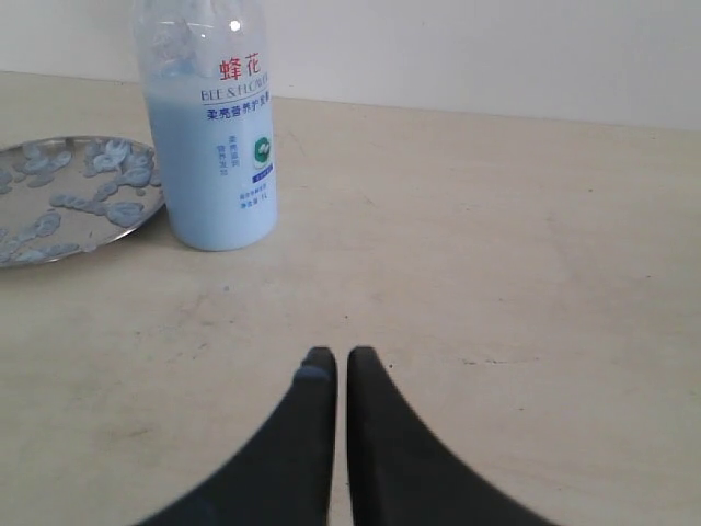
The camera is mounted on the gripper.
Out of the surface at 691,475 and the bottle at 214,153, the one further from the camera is the bottle at 214,153.
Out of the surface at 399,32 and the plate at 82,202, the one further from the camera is the surface at 399,32.
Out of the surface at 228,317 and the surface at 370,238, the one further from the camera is the surface at 370,238.
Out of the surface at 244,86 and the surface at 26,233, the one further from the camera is the surface at 26,233.
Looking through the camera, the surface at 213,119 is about 362 mm away.
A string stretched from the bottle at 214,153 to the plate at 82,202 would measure 172 mm.
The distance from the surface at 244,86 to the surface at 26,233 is 219 mm.
